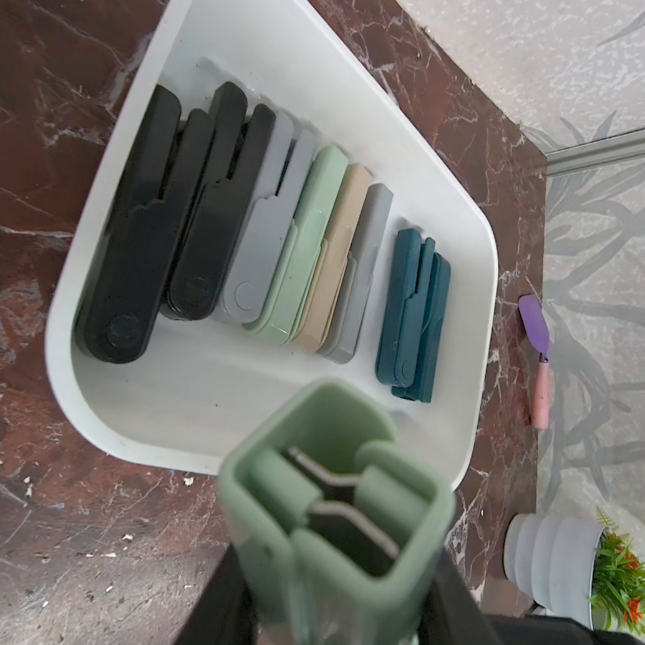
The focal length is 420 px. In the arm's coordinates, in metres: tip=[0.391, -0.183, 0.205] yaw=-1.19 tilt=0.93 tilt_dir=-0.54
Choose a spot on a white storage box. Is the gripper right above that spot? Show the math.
White storage box: pixel (472, 214)
Where the gripper would land: (133, 451)
Error right in the image ≈ 0.302 m
Error up in the image ≈ 0.149 m
Image right, in the arm's axes = (cos(yaw), sin(yaw)) = (cos(-1.19), sin(-1.19)) = (0.372, -0.928)
Image up, in the arm's axes = (-sin(yaw), cos(yaw)) = (0.928, 0.372)
Move = error right * image right + error up * image up = 0.302 * (0.372, -0.928) + 0.149 * (0.928, 0.372) = (0.251, -0.225) m
Target = tip + move = (0.391, -0.183) + (0.251, -0.225) = (0.642, -0.408) m
Length of the move = sqrt(0.251^2 + (-0.225)^2) = 0.337 m
Lined up (within 0.02 m)? 0.337 >= 0.02, so no
